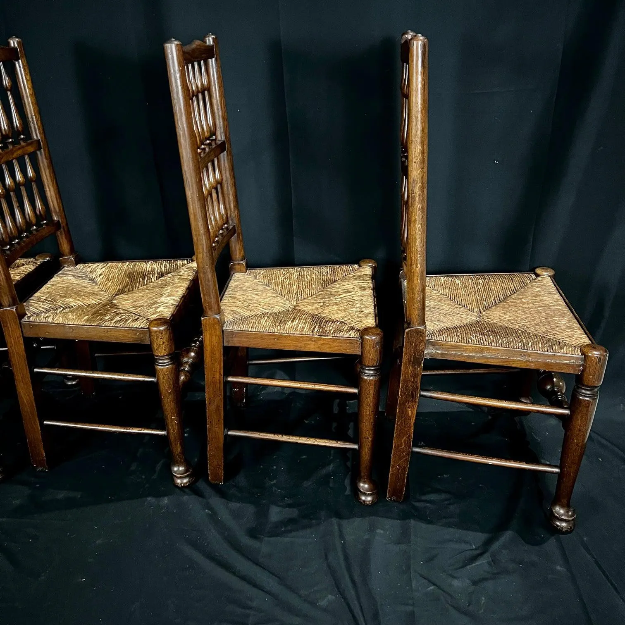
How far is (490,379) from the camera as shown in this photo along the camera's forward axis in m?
2.01

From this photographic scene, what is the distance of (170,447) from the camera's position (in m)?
1.63

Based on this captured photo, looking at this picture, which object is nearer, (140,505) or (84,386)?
(140,505)

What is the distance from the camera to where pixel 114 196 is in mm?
1911

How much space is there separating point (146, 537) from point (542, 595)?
0.97 metres

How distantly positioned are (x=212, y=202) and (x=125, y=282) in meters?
0.37

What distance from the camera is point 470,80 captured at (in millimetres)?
1573

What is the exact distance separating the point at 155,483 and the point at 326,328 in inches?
27.7

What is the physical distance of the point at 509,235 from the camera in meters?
1.77

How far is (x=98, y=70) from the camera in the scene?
173 cm

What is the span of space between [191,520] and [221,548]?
0.42 ft

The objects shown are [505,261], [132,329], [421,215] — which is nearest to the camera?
[421,215]

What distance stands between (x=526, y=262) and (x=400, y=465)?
74 centimetres

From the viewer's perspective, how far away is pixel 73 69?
5.69 feet

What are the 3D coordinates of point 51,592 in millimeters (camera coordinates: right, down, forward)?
(-614, 658, 1390)

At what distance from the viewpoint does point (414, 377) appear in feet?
4.63

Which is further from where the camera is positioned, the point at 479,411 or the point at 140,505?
the point at 479,411

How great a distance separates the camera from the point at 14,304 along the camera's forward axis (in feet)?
4.91

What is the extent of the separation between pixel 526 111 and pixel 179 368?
3.78ft

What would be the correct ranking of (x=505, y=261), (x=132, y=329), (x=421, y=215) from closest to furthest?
1. (x=421, y=215)
2. (x=132, y=329)
3. (x=505, y=261)

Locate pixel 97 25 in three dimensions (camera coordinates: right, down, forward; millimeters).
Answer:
(-605, -809, 1668)

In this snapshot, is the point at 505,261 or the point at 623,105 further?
the point at 505,261

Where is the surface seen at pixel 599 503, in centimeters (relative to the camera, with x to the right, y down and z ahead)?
(78, 52, 160)
